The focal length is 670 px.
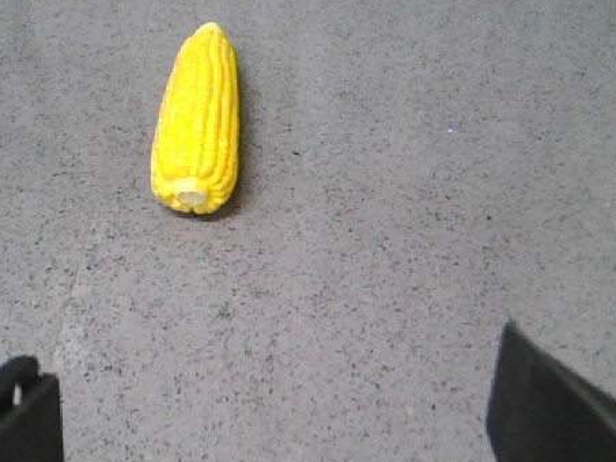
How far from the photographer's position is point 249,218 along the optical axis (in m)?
0.401

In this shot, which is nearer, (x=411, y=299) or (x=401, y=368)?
(x=401, y=368)

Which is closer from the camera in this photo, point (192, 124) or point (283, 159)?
point (192, 124)

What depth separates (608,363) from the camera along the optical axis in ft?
1.133

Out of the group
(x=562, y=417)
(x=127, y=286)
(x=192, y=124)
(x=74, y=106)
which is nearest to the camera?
(x=562, y=417)

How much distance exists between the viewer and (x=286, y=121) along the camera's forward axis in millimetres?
465

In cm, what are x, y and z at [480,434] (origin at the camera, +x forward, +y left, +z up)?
(31.7, -7.8, -9.3)

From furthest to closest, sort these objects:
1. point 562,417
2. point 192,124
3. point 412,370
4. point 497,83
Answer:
point 497,83
point 192,124
point 412,370
point 562,417

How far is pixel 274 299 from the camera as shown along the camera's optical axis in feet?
1.185

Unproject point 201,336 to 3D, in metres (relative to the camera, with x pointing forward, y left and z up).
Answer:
(0.344, 0.055, -0.054)

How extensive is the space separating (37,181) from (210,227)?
0.119m

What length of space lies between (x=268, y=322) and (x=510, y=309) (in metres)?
0.128

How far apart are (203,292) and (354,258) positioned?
8.7cm

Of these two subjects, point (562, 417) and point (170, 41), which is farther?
point (170, 41)

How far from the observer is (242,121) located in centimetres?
46.3

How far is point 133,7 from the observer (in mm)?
561

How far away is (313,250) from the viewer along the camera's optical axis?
0.386 meters

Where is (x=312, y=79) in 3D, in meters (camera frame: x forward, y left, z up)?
(0.499, -0.003, 0.113)

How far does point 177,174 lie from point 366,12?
0.274 m

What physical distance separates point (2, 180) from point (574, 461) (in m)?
0.400

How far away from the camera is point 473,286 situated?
0.374m

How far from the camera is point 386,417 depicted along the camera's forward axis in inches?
12.57

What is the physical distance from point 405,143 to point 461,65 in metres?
0.104
